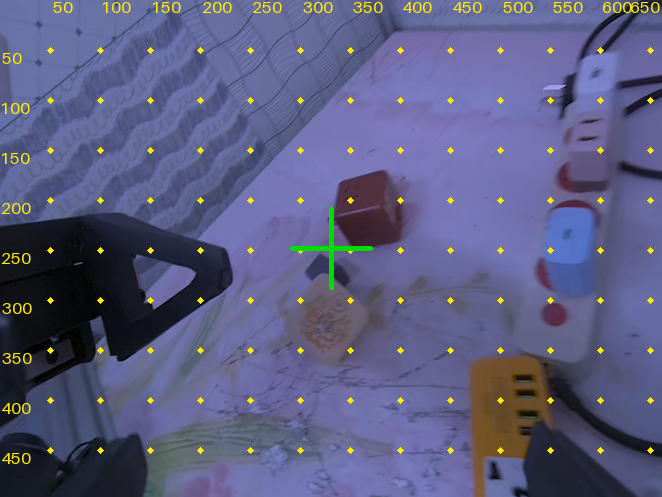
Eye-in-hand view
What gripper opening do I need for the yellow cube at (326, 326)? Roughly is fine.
Close to 6cm.
